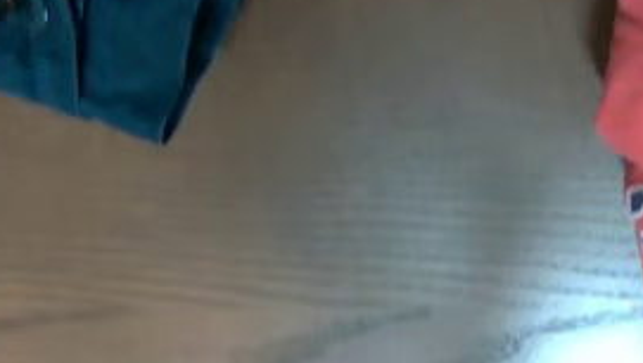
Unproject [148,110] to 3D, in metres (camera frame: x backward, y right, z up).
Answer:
(-0.285, -0.058, 0.024)

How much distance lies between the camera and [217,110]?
34.1 centimetres

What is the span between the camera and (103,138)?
361mm

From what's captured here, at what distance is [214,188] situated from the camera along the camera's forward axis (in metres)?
0.35

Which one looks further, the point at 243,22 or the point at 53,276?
the point at 53,276

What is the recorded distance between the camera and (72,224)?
379 mm

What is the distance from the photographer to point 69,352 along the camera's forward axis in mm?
402

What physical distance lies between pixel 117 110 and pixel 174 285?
0.368 ft

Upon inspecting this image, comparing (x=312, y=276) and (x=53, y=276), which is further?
(x=53, y=276)

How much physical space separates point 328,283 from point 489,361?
8.1 cm

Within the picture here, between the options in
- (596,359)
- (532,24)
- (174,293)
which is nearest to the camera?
(532,24)

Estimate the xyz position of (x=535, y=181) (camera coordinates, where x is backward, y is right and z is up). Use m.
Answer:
(-0.309, 0.088, 0.000)

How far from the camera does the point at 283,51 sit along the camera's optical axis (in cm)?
32.5

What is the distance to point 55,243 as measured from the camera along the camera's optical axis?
15.14 inches

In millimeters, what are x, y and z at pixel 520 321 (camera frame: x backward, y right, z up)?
(-329, 88, -62)

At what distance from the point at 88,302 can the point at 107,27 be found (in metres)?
0.16

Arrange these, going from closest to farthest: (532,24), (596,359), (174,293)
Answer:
(532,24)
(596,359)
(174,293)

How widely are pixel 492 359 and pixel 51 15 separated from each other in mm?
221

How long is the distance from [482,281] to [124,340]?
0.582 ft

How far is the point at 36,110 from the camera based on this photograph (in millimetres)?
367

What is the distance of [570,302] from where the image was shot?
31.9 cm

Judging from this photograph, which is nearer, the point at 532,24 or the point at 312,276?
the point at 532,24

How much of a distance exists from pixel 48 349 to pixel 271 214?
143 millimetres
